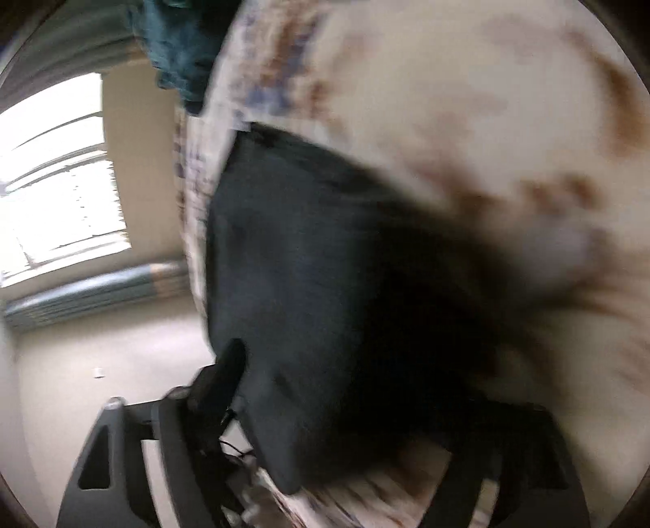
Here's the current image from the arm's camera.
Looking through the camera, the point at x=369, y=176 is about 4 inches away.
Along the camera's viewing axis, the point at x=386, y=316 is 4 inches out.
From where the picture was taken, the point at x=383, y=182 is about 4 inches away.
